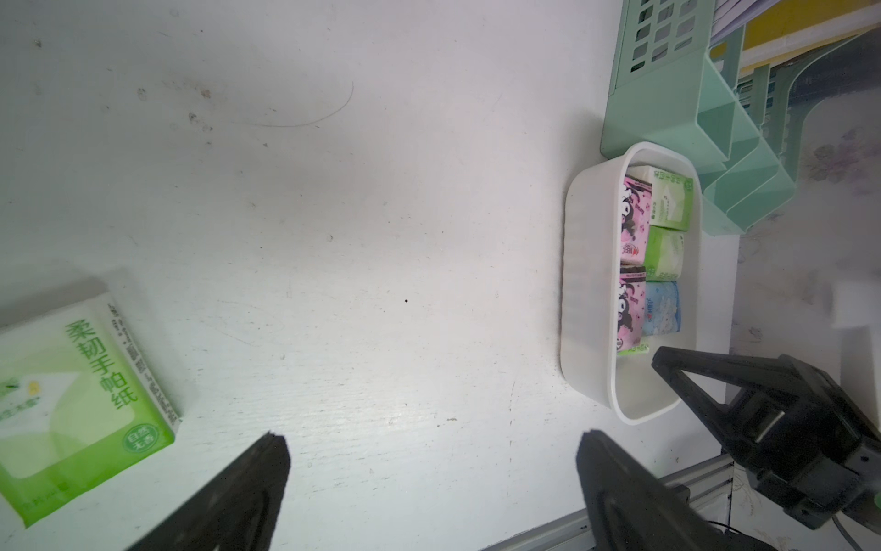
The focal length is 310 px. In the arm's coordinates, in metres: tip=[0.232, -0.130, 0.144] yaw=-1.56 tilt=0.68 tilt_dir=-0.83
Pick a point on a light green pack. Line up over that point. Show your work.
Light green pack: pixel (87, 414)
Where the gripper would land: (333, 346)
Gap right in the picture ≈ -0.110 m
Gap up in the picture ≈ -0.007 m
Picture right, in the arm's axes = (cos(yaw), sin(yaw)) = (cos(-1.56), sin(-1.56)) = (0.011, -1.000)
Picture up, in the arm's axes = (-sin(yaw), cos(yaw)) = (1.000, 0.011)
Move = gap right × picture right + gap up × picture up = -0.110 × (0.011, -1.000) + (-0.007) × (1.000, 0.011) = (-0.008, 0.110) m
New position = tip + move = (0.232, -0.130) + (-0.008, 0.110) = (0.224, -0.020) m
Length of the move = √((-0.008)² + 0.110²) = 0.110 m
Lined up to begin with (within 0.02 m)? 0.110 ≥ 0.02, so no
